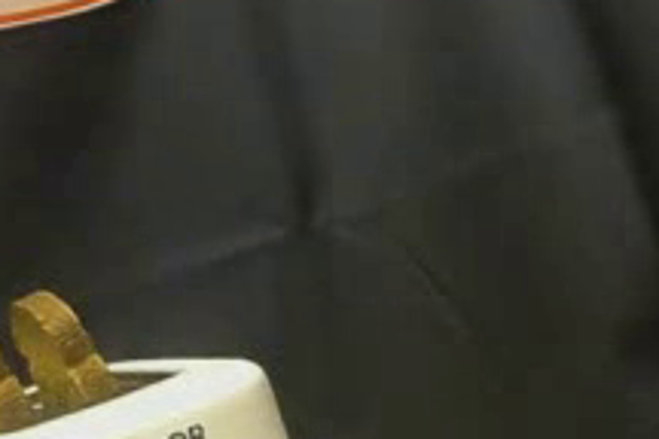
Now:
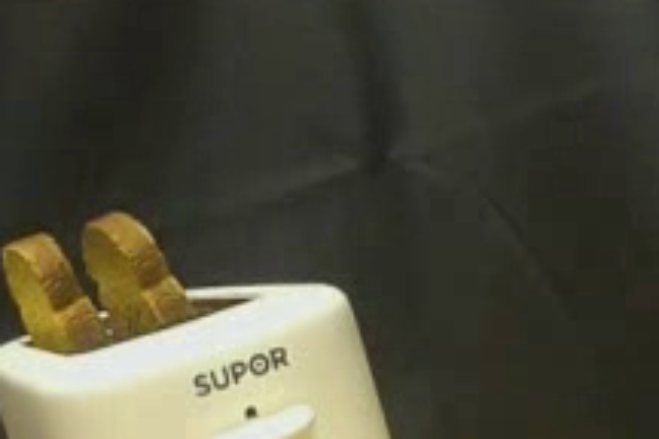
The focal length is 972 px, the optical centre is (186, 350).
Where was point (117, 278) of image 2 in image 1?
[44, 355]
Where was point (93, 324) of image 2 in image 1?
[21, 400]
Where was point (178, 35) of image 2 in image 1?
[106, 104]
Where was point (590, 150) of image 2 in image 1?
[511, 207]
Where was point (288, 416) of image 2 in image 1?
out of view
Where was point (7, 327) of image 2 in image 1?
out of view
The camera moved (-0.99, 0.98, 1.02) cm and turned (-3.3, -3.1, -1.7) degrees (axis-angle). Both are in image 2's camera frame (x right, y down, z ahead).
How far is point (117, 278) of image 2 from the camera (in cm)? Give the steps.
Same point in image 1: (44, 355)
Lens distortion: too large to triangulate
Estimated depth ≈ 41.3 cm
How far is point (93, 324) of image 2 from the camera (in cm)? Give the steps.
Same point in image 1: (21, 400)
Lens distortion: too large to triangulate
Estimated depth ≈ 39.5 cm
